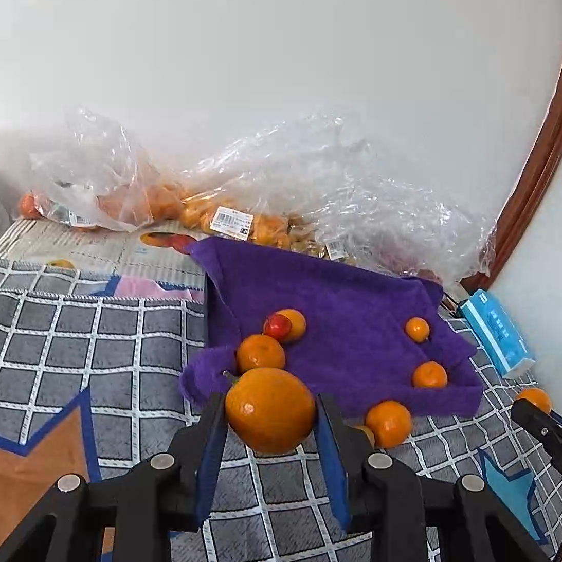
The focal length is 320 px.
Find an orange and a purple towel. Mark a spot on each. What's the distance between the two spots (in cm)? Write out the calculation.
Orange: at (270, 408), depth ≈ 10.4 cm
Purple towel: at (356, 352), depth ≈ 33.8 cm
Difference across the image ≈ 9.5 cm
Depth difference = 33.8 − 10.4 = 23.4 cm
Distance = √(difference across the image² + depth difference²) = √(9.5² + 23.4²) = 25.3 cm
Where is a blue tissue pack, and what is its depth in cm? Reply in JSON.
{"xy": [490, 322], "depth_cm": 43.7}
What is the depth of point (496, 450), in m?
0.29
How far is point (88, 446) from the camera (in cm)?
17.5
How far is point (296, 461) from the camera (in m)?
0.23
